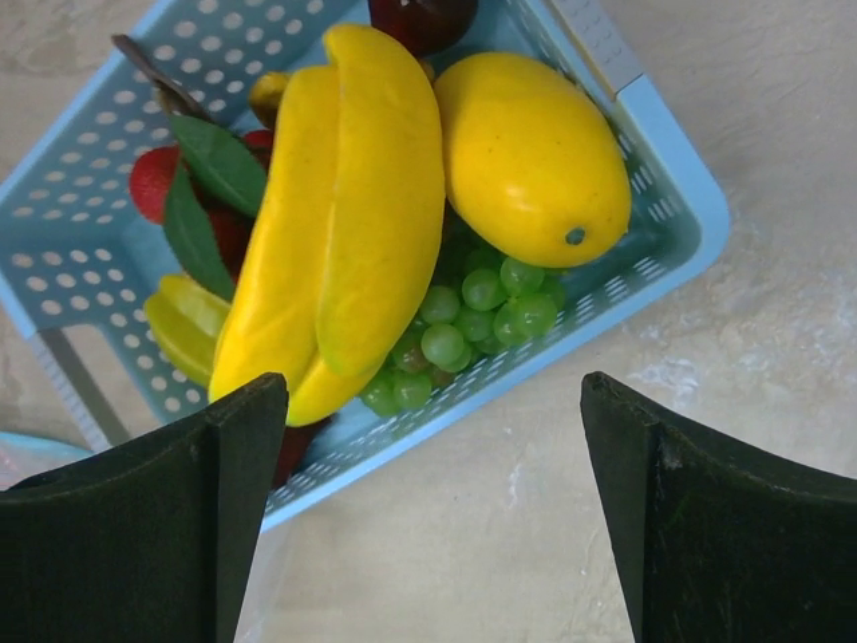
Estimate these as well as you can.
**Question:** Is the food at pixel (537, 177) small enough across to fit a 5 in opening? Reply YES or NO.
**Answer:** YES

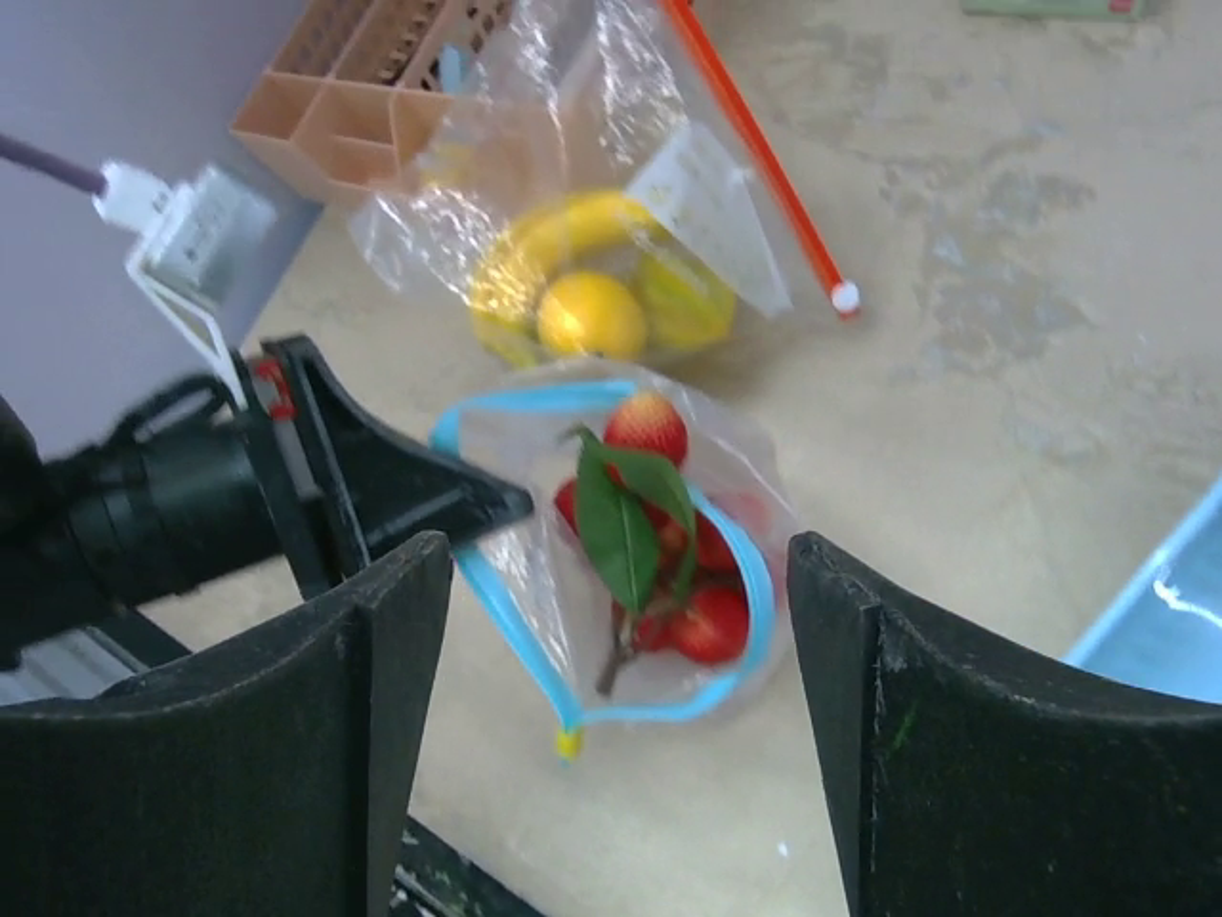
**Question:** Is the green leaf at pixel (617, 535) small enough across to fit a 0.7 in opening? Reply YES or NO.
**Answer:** NO

